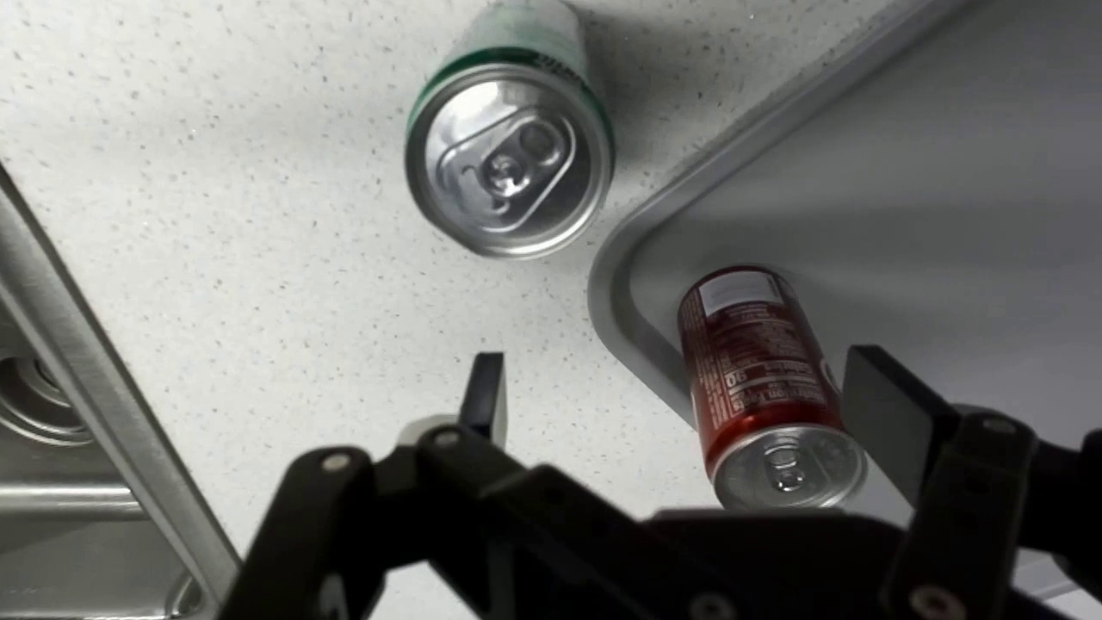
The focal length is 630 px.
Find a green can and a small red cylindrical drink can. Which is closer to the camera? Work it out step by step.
Green can: at (510, 153), depth: about 16.0 cm
Small red cylindrical drink can: at (782, 455), depth: about 22.0 cm
Comparison: 16.0 < 22.0
Answer: green can
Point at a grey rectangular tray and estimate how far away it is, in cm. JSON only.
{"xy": [905, 190], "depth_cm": 27.2}
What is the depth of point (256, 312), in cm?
32.4
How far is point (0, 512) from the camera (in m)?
0.58
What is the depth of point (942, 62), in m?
0.24
